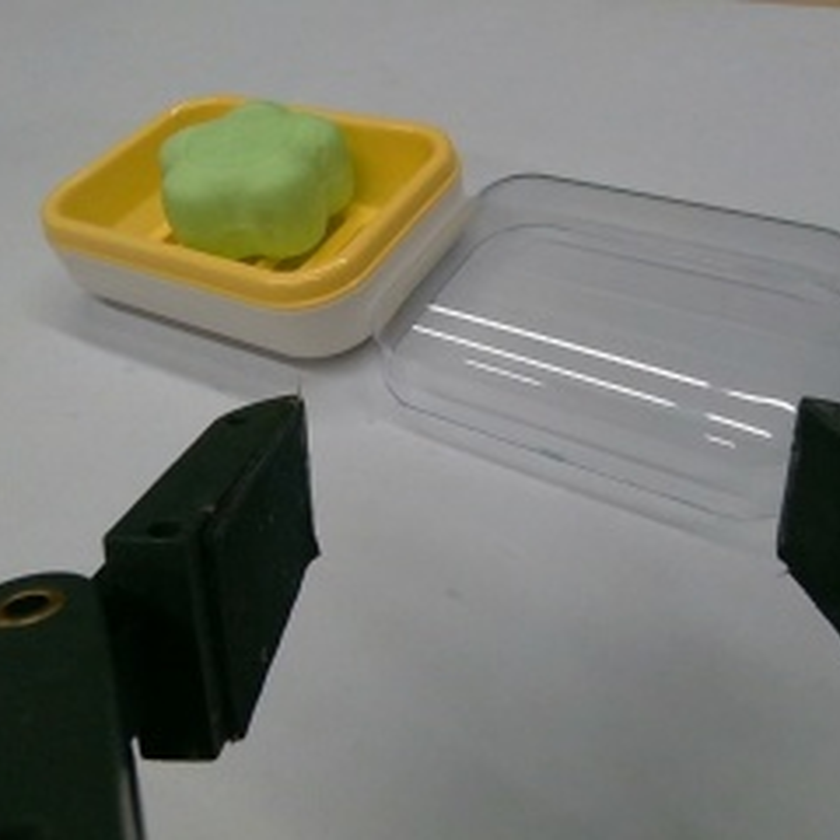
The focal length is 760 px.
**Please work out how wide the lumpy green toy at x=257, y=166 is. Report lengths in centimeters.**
Around 6.0 cm across.

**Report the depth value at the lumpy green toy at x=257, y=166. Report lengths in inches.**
Its depth is about 9.4 in.

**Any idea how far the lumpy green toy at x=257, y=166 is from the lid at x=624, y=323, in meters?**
That's roughly 0.125 m.

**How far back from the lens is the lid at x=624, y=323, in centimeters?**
Around 23.6 cm.

